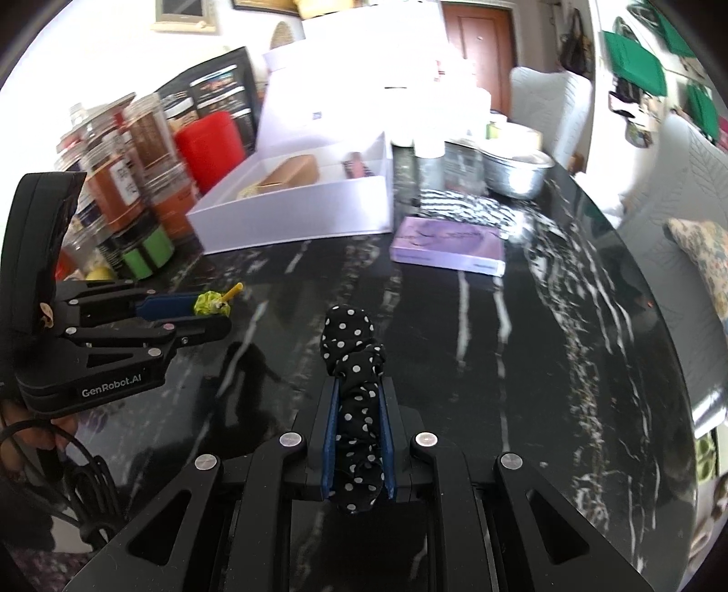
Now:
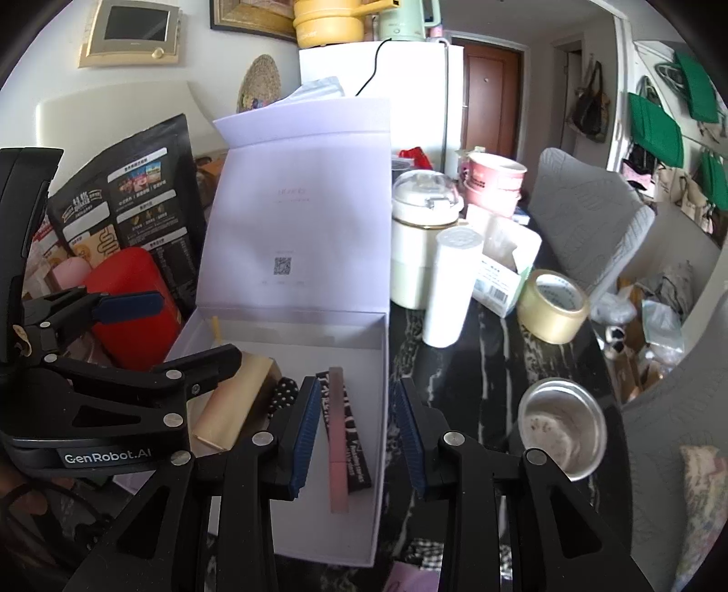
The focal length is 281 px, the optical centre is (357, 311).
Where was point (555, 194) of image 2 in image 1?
[526, 98]
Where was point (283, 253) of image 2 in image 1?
[317, 110]
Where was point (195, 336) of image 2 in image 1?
[256, 165]
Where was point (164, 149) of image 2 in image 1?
[234, 65]
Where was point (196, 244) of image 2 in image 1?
[255, 120]
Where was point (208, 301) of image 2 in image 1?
[265, 146]
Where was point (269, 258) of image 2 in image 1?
[308, 114]
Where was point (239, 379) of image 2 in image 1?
[291, 164]
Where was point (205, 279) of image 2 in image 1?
[263, 135]
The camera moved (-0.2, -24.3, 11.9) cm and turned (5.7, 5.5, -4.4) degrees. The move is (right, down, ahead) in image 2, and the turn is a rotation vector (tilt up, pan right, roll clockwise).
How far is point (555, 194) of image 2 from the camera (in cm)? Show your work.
Match in image 1: (526, 98)
Lens distortion: too large to triangulate
Estimated depth ≈ 52.2 cm
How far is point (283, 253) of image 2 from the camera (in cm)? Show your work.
Match in image 1: (317, 110)
Lens distortion: too large to triangulate
Estimated depth ≈ 28.6 cm
